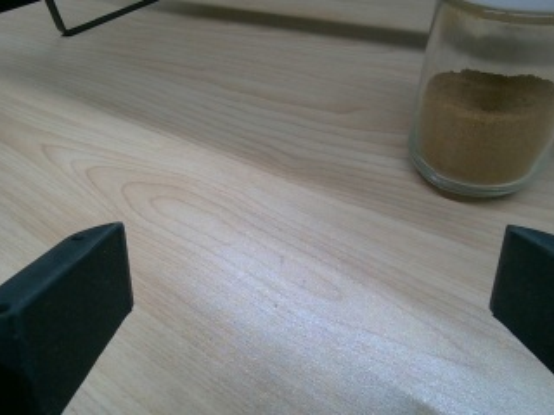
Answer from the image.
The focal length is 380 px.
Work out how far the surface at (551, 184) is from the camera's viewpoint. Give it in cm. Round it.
From the lens, the surface at (551, 184) is about 21 cm away.

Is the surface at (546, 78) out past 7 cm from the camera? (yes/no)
Yes

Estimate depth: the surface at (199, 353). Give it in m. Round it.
Along the camera's viewing axis, the surface at (199, 353) is 0.14 m out.

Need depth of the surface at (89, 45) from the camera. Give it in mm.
The estimated depth of the surface at (89, 45) from the camera is 384 mm.

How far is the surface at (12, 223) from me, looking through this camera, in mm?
The camera is separated from the surface at (12, 223) by 200 mm.

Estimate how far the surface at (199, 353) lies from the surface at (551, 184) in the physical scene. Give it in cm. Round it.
The estimated distance from the surface at (199, 353) to the surface at (551, 184) is 20 cm.

